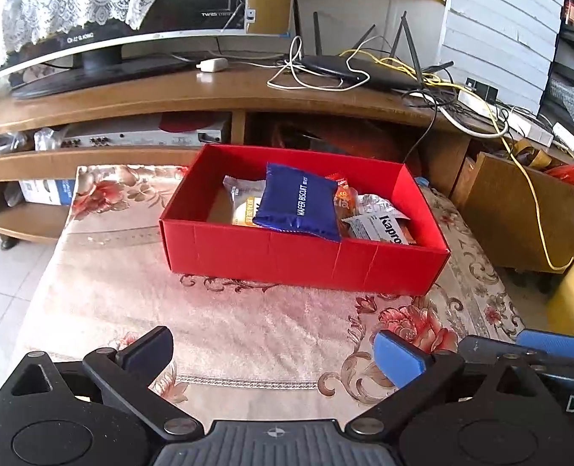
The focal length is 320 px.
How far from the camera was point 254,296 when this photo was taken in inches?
12.14

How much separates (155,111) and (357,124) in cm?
35.5

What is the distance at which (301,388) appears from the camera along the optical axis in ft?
0.783

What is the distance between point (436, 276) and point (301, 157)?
0.231 metres

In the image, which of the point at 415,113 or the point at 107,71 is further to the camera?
the point at 107,71

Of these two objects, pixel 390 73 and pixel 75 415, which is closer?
pixel 75 415

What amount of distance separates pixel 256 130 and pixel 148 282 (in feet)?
1.034

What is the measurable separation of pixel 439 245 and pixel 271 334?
19.2 centimetres

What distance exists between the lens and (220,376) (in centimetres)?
23.8

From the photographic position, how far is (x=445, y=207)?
0.469 metres

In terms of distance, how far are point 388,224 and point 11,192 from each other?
0.875 meters

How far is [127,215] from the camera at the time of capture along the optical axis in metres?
0.386

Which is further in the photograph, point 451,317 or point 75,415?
point 451,317

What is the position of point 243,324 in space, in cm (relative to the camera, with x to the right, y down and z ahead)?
(-4.0, 8.4, 28.1)

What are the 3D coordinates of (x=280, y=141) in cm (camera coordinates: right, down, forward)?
(-1.1, -15.5, 52.0)

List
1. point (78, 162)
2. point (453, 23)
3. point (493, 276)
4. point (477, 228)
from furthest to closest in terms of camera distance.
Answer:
point (453, 23) > point (477, 228) > point (78, 162) > point (493, 276)

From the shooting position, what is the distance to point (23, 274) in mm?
598

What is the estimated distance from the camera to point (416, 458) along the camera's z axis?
0.045 metres

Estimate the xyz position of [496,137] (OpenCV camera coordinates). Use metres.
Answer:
(0.374, -0.178, 0.460)

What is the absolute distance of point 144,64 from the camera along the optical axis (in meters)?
0.581

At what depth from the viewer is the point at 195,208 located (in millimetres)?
361

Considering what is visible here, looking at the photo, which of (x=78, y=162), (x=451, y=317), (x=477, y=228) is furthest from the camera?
(x=477, y=228)

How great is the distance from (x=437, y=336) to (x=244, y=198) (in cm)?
24.8
